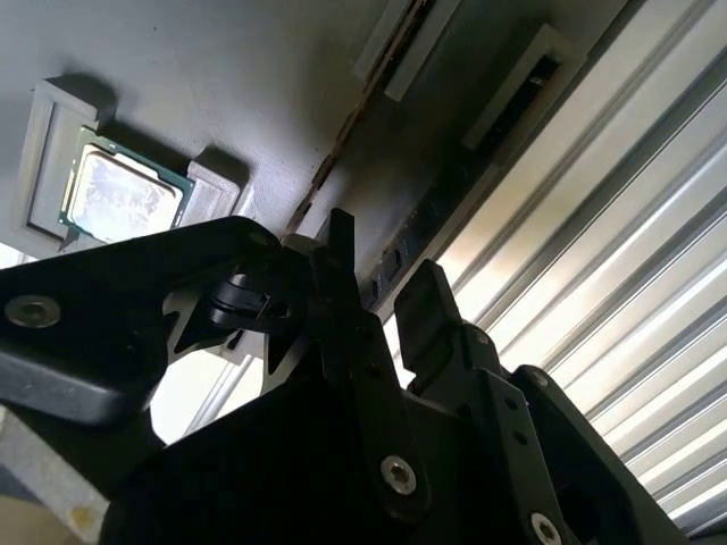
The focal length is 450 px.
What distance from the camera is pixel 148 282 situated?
3.17 inches

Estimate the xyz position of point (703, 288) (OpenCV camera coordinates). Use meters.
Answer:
(0.140, 0.007, 0.182)

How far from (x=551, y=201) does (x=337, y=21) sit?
0.096 metres

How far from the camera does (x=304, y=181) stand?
15.3cm

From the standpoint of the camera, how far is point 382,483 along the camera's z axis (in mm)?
60

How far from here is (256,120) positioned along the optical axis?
0.143 meters

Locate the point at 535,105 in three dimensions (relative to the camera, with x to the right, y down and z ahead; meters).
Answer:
(0.046, -0.045, 0.119)

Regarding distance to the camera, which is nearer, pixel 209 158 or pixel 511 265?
pixel 209 158

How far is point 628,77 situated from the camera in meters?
0.143

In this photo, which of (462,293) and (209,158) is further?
(462,293)

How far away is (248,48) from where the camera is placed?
0.437 ft

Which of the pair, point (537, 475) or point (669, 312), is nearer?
point (537, 475)

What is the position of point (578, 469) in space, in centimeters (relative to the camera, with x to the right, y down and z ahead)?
(4.3, 3.9, 8.9)

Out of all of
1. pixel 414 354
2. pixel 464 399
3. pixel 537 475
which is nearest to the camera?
pixel 537 475

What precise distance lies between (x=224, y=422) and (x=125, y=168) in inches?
4.17

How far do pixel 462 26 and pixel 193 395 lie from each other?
0.191 metres

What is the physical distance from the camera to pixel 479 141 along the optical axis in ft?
0.430

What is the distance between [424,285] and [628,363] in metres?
0.126

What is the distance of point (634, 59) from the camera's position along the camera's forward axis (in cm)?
14.1

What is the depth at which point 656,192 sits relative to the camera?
6.38 inches

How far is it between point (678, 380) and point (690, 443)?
0.047 metres

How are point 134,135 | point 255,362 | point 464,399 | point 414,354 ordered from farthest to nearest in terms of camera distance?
point 255,362 > point 134,135 > point 414,354 > point 464,399

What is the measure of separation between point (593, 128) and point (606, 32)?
0.029 m
